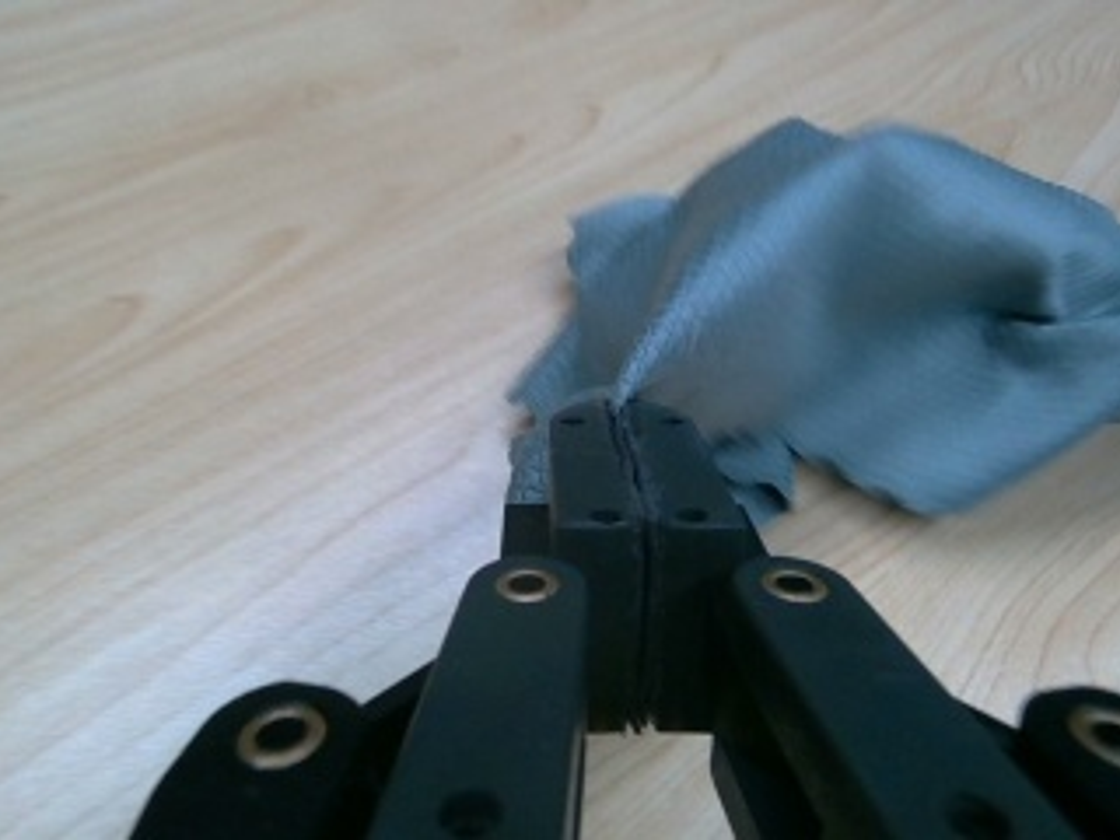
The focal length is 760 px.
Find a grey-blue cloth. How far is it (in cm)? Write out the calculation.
Location: (897, 313)
Opposite edges: (858, 485), (957, 146)
Span in pixels = sqrt((957 - 858)**2 + (485 - 146)**2) = 353 px
True span ~ 7.8 cm
Depth = focal length * true span / span in pixels = 760 * 7.8 / 353 = 16.8 cm
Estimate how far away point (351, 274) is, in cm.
22.2
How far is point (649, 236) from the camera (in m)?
0.189
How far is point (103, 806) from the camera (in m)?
0.142
